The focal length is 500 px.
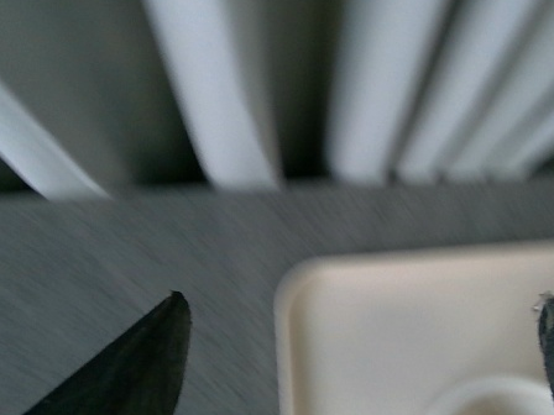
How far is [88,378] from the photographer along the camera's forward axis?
76 mm

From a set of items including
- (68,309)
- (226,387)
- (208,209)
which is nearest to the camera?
(226,387)

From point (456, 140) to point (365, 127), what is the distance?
0.075 meters

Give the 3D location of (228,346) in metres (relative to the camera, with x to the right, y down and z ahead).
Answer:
(-0.030, 0.087, 0.310)

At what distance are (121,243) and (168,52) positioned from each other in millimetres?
142

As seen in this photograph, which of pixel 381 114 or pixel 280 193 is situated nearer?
pixel 381 114

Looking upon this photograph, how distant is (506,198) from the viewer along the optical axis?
352mm

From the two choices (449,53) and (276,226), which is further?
(276,226)

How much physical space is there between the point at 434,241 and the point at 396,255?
3.0 cm

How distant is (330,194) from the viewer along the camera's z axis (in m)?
0.356

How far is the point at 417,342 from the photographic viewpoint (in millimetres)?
306

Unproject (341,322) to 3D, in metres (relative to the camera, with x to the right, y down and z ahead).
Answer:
(0.042, 0.074, 0.314)

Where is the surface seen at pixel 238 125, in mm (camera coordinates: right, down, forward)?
(-25, -53, 324)

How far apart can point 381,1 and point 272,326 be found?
20.0cm

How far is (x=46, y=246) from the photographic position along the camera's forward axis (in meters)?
0.342

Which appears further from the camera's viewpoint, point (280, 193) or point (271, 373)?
point (280, 193)

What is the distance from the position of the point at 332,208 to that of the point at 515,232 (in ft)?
0.434

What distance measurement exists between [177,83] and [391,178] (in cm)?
16.8

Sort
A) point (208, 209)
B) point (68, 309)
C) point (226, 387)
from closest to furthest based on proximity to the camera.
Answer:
point (226, 387), point (68, 309), point (208, 209)

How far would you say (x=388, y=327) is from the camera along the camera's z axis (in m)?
0.312

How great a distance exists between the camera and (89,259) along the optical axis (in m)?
0.337

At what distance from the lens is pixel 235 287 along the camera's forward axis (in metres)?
0.327

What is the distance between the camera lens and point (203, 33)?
0.785 feet
